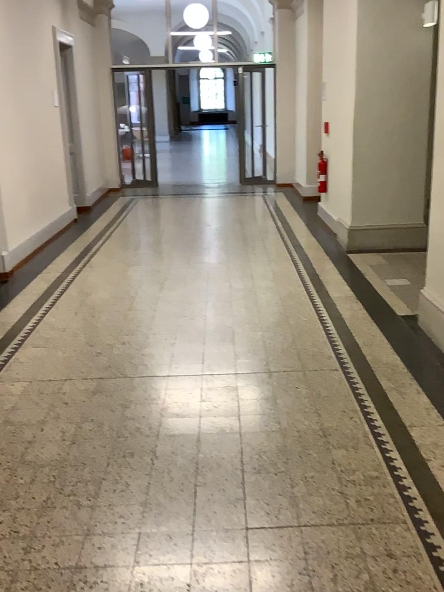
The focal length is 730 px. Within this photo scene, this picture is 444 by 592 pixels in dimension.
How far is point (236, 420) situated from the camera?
3649mm

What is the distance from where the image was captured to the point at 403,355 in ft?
14.3

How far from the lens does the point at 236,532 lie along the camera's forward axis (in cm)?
269

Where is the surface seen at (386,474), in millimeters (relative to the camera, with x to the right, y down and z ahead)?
(697, 758, 3056)

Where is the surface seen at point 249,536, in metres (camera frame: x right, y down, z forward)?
(0.10, 0.89, 2.67)

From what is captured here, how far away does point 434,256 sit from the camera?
4678 mm

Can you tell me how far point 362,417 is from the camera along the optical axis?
361 cm

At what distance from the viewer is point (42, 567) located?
2524 millimetres

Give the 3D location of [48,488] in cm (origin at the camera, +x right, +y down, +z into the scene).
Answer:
(-72, 81, 305)

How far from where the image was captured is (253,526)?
273cm

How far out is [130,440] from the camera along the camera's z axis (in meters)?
3.46

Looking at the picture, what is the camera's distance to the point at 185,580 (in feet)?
7.97
